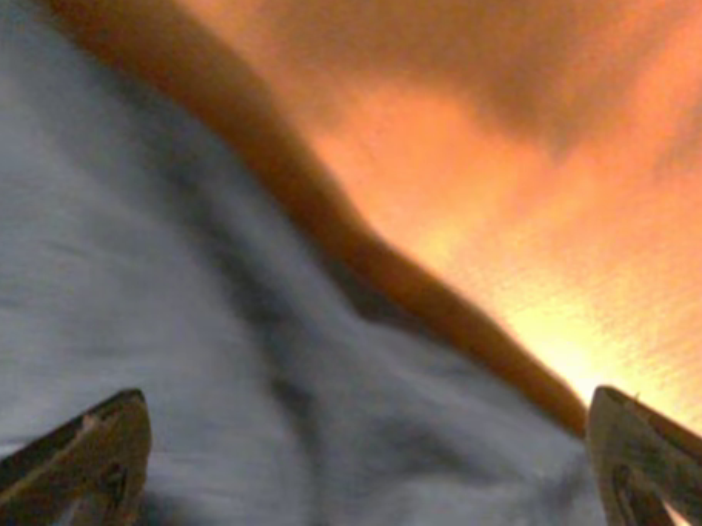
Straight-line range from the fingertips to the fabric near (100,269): 12.8 cm.
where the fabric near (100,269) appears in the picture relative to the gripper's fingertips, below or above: Above.
